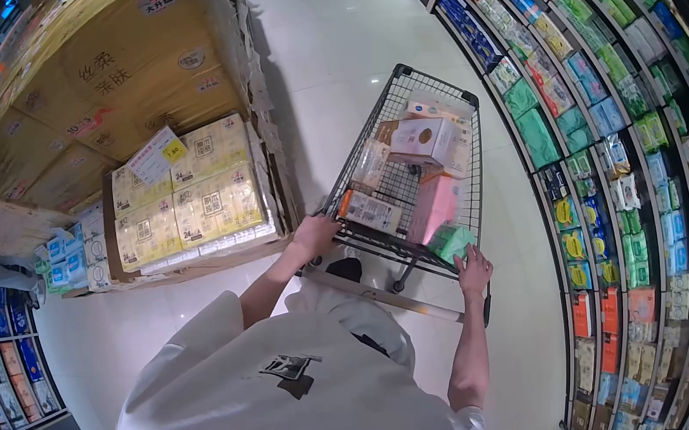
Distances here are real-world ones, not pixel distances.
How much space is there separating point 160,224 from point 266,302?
1.166 ft

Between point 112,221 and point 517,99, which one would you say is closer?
point 112,221

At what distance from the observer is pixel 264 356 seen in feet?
0.848

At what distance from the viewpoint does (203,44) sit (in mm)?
360

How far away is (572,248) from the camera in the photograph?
4.535 feet

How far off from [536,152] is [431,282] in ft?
3.990

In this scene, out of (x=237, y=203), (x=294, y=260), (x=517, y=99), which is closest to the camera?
(x=294, y=260)

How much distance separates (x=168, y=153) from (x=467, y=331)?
0.800 meters

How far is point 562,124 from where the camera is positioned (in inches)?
49.25

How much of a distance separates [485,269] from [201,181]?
0.751 metres

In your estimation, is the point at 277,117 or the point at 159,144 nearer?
the point at 159,144

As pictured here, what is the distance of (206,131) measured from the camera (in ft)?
1.952

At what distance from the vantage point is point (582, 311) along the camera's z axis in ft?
4.234

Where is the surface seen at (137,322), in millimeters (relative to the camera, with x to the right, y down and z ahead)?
(-1472, 753, 1350)

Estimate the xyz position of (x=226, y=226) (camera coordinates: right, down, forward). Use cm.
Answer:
(-26.7, 2.6, 56.3)

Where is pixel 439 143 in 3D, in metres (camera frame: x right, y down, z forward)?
(0.311, -0.235, 0.814)

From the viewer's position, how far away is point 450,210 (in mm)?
876

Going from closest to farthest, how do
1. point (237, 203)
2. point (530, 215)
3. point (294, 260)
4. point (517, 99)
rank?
point (294, 260) → point (237, 203) → point (517, 99) → point (530, 215)

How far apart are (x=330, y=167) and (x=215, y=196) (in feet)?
3.195

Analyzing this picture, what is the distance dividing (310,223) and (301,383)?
1.280ft

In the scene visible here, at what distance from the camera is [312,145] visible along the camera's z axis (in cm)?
154.4

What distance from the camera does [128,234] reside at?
518mm

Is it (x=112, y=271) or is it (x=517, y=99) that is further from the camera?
(x=517, y=99)
